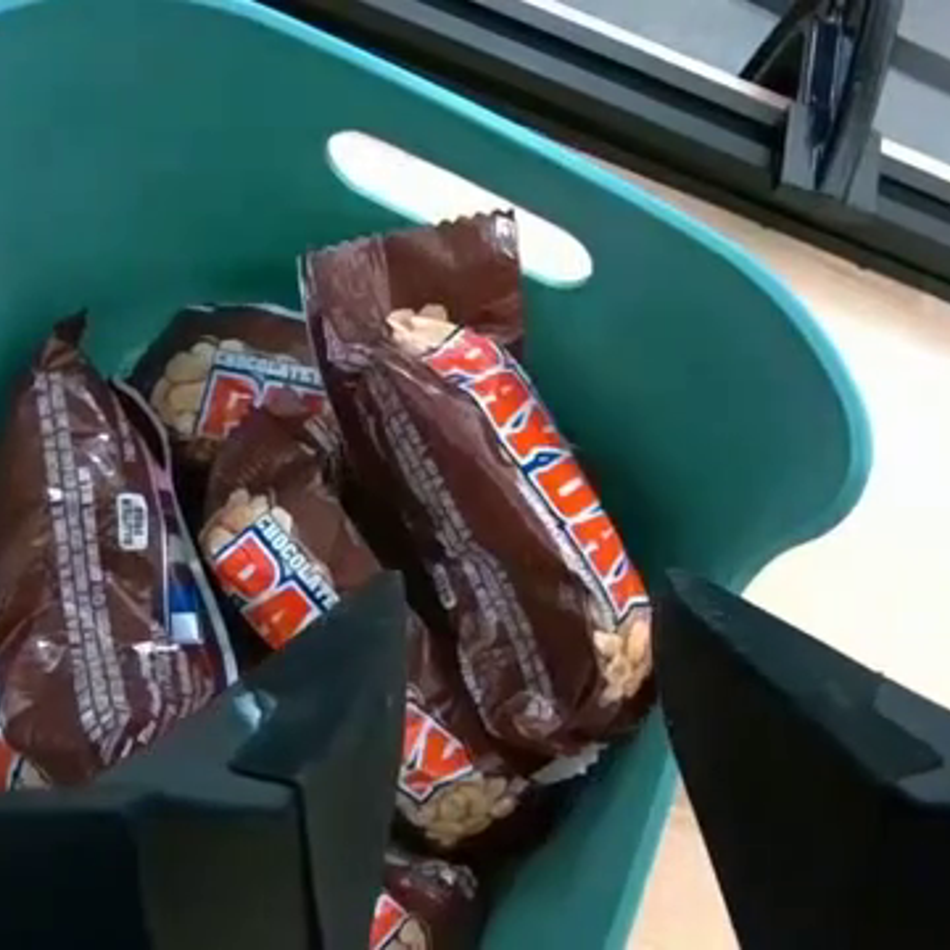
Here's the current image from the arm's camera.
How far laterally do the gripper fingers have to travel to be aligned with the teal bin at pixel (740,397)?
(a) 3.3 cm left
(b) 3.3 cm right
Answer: (b) 3.3 cm right
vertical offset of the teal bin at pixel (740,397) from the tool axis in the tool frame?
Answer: 1.8 cm up
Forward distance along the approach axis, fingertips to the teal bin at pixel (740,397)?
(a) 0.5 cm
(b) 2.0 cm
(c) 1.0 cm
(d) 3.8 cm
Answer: (d) 3.8 cm
